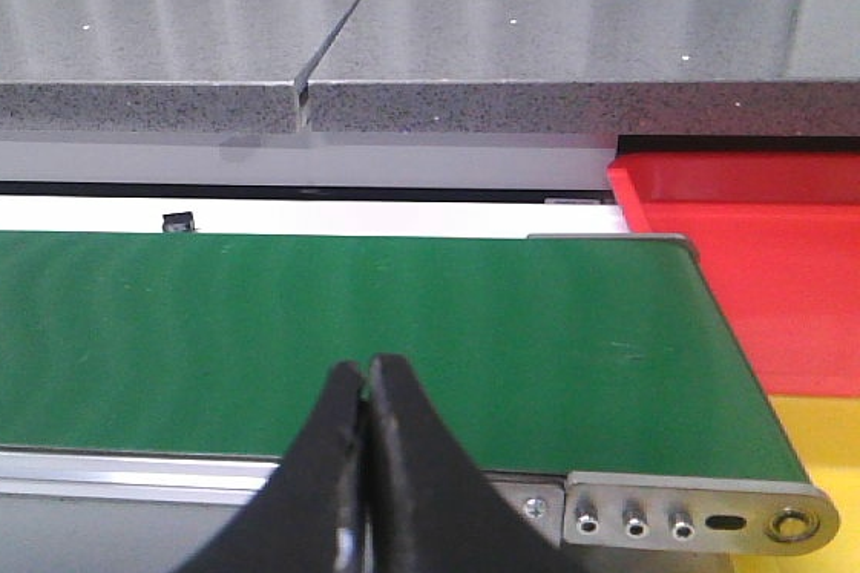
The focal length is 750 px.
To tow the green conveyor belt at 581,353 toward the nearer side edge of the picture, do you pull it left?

no

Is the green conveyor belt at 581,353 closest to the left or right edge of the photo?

right

